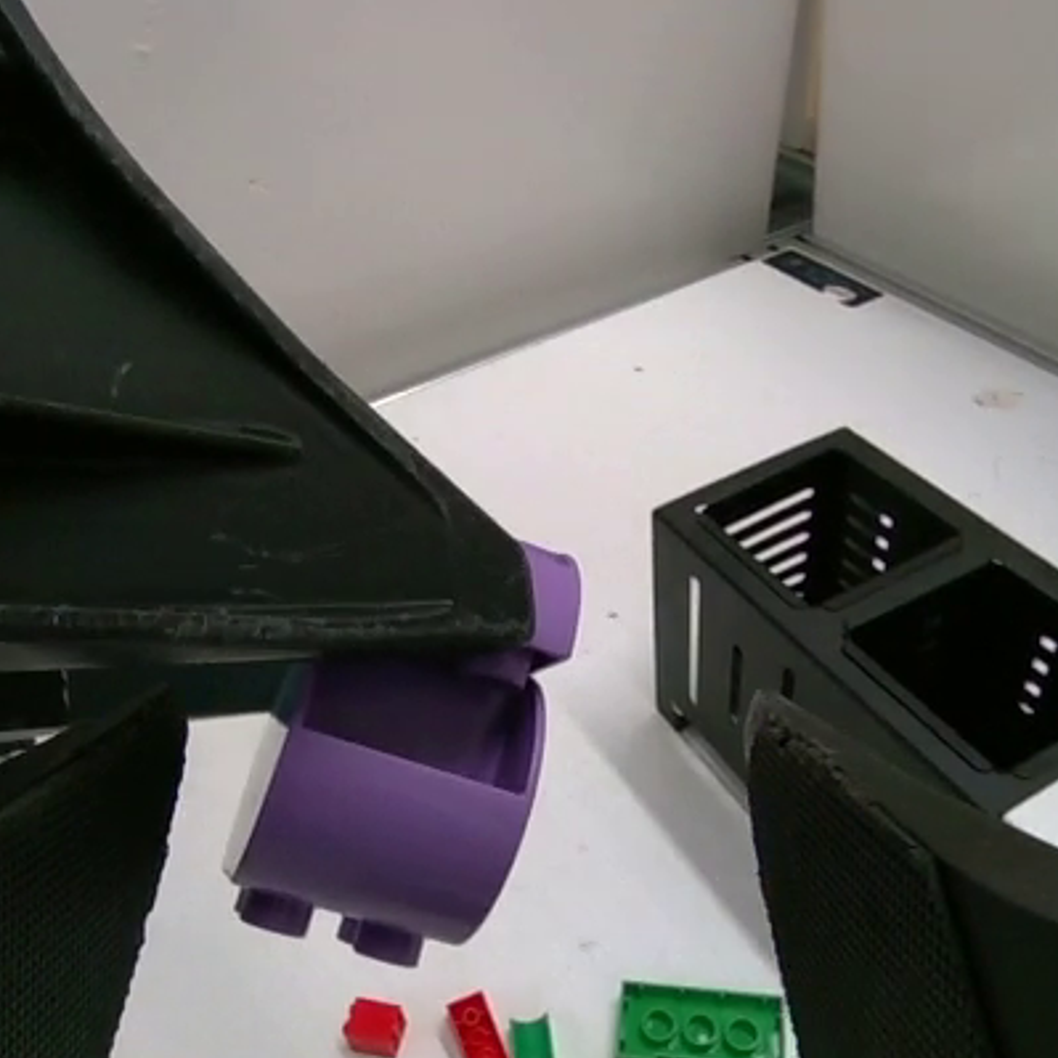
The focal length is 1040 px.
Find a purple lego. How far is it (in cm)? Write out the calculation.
Position in the image: (383, 820)
Opposite edges: (295, 703), (537, 783)
Size in the image = √((537 - 295)² + (783 - 703)²) = 255 px
Actual size ≈ 3.2 cm
Depth = focal length · actual size / size in the image = 1040 · 3.2 / 255 = 13.1 cm
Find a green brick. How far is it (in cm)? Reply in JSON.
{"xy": [531, 1035], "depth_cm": 41.0}
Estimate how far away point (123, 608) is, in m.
0.105
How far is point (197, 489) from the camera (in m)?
0.114
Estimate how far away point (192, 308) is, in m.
0.118
